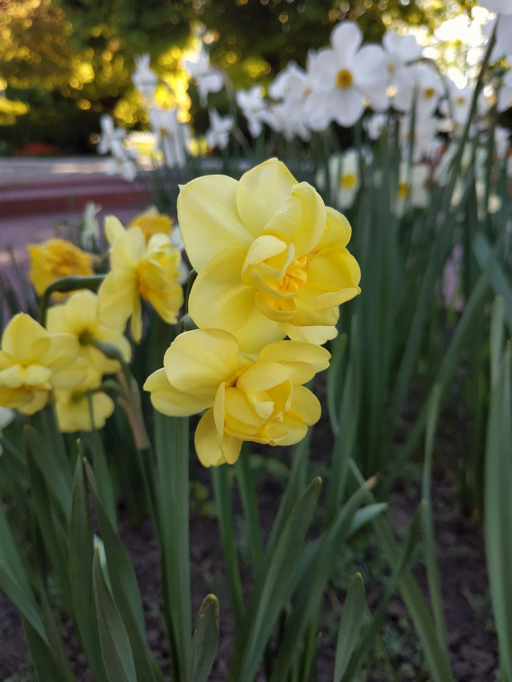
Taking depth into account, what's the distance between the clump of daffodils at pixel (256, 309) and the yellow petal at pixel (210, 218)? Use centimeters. approximately 3.7 centimeters
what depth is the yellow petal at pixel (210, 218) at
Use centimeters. approximately 24.0 centimeters
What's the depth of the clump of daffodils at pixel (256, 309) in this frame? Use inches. approximately 9.8 inches
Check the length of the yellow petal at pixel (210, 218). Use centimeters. approximately 3.5 centimeters
